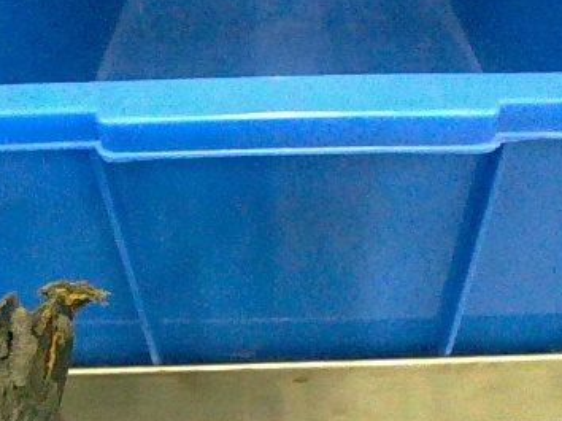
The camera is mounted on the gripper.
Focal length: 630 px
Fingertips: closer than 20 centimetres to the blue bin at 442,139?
yes
